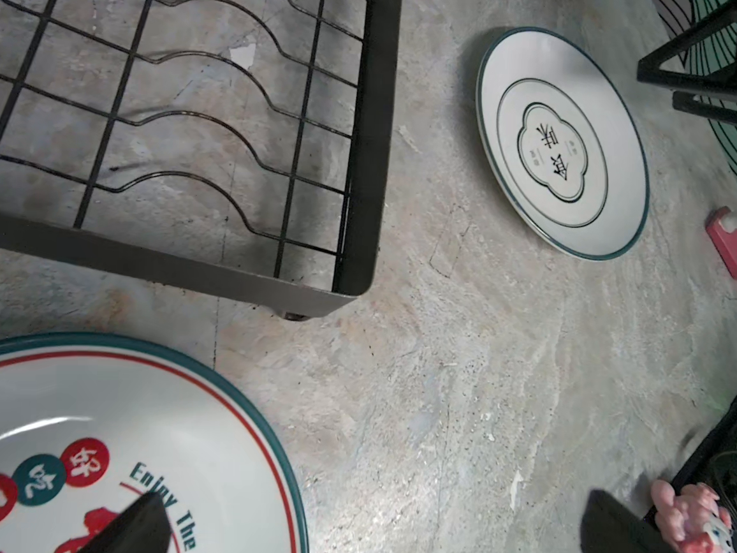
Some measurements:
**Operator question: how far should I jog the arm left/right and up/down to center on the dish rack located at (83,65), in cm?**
You'd go 14.1 cm left and 7.4 cm up.

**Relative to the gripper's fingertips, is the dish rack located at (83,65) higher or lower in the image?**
In the image, the dish rack located at (83,65) appears higher than the gripper's fingertips.

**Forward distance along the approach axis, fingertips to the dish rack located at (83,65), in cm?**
Estimated 17.2 cm.

